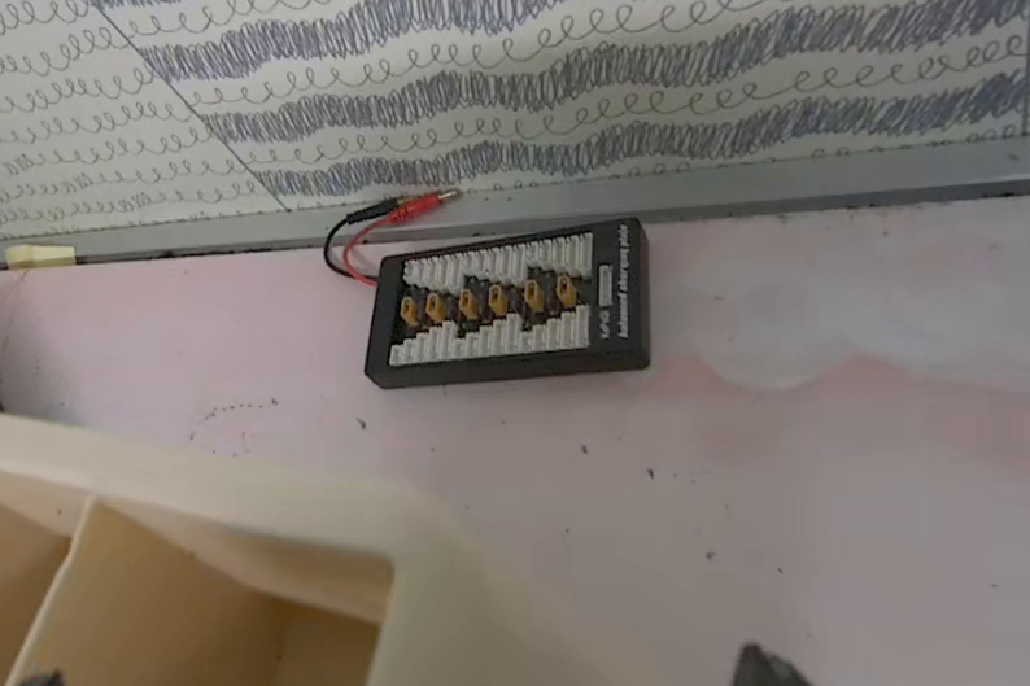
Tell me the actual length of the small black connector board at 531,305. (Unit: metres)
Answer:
0.142 metres
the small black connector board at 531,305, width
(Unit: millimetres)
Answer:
67 millimetres
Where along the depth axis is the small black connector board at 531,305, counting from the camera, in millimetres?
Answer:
420 millimetres
